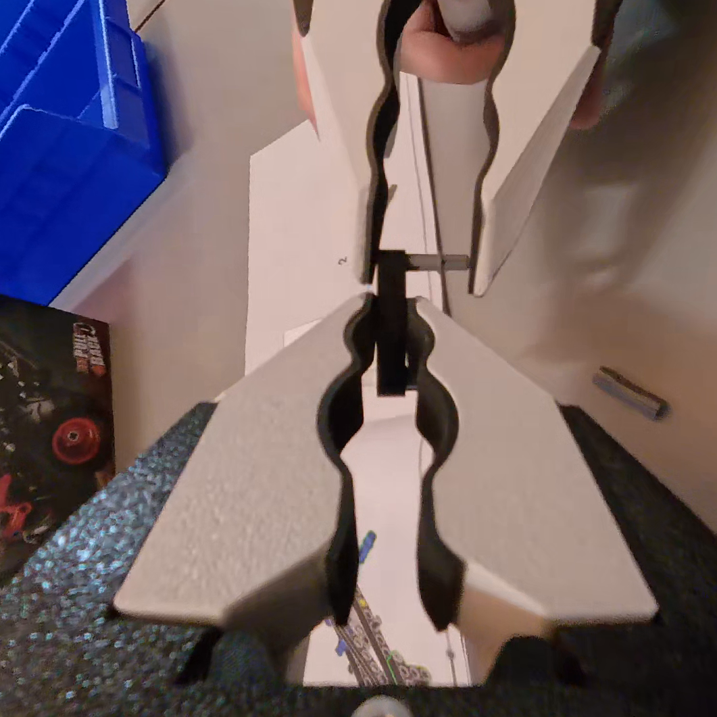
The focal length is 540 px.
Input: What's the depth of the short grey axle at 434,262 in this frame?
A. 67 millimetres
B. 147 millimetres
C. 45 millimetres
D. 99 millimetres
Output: B. 147 millimetres
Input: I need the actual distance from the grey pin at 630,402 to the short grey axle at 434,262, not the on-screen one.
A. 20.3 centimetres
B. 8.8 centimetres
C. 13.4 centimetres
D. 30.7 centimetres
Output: B. 8.8 centimetres
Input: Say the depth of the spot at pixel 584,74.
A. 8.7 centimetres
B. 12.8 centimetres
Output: B. 12.8 centimetres
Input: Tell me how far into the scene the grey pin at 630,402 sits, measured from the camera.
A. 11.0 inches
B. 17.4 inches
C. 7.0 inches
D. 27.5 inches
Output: C. 7.0 inches
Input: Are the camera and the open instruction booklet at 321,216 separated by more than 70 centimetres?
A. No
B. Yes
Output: A. No
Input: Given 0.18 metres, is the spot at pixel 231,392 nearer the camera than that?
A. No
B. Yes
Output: B. Yes
